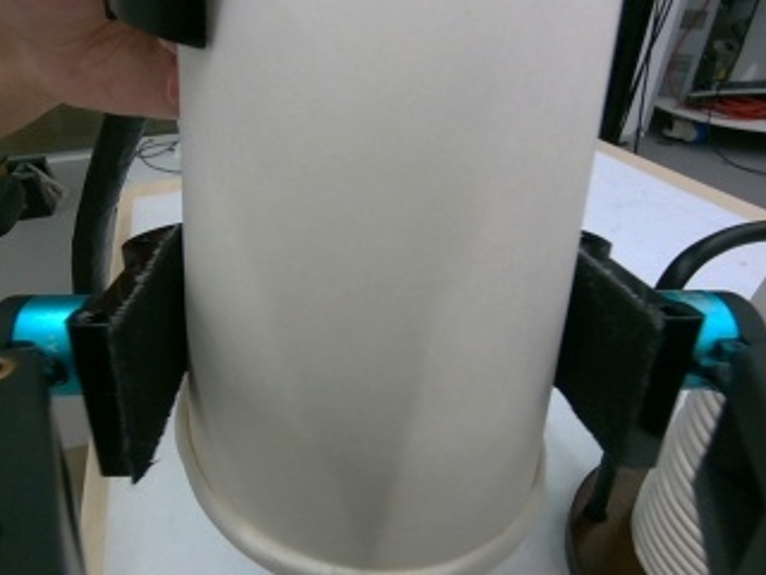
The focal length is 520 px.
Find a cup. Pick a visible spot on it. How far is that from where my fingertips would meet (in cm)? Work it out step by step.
Where the fingertips would meet: at (359, 317), depth ≈ 11.2 cm
Cup: at (374, 276), depth ≈ 6.9 cm
Forward = object depth − fingertip depth = 6.9 − 11.2 = -4.3 cm
Right of the fingertips ≈ -0.1 cm
Down from the fingertips ≈ -0.8 cm
Distance = √(forward² + right² + down²) = √((-4.3)² + (-0.1)² + (-0.8)²) = 4.4 cm
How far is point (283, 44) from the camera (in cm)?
6.2
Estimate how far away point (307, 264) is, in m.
0.07
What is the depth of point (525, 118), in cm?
6.3
